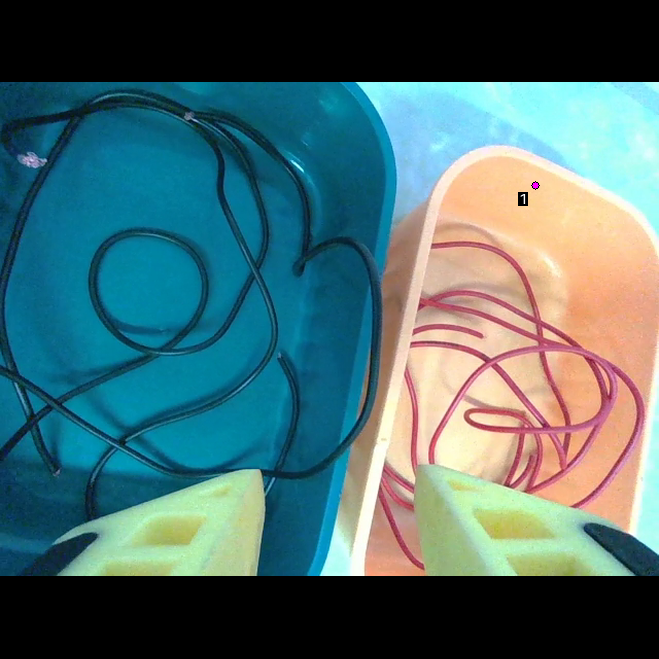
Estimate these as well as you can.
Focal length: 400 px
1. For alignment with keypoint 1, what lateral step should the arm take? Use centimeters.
Right by 10.7 cm.
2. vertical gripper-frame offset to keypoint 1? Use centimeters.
Up by 5.3 cm.
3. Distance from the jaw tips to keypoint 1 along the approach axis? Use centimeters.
Around 15.6 cm.
